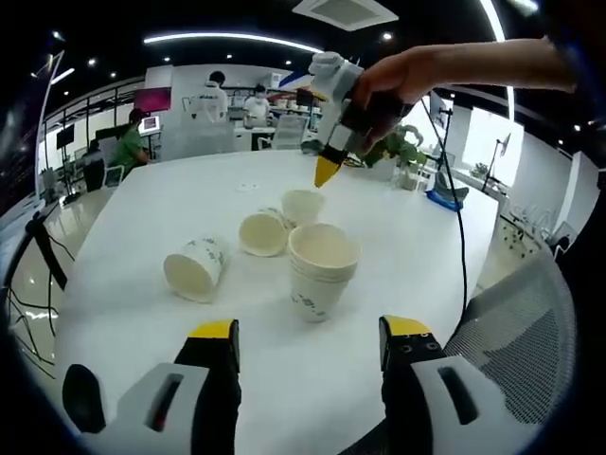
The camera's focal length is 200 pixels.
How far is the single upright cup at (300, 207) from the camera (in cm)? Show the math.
Actual span ≈ 6.4 cm
Opposite edges: (281, 207), (322, 207)
Span in pixels = 322 - 281 = 41 px
Distance = focal length * actual span / span in pixels = 200 * 6.4 / 41 = 31.2 cm
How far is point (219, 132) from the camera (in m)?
0.944
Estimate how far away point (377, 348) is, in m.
0.195
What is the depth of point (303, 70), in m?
4.199
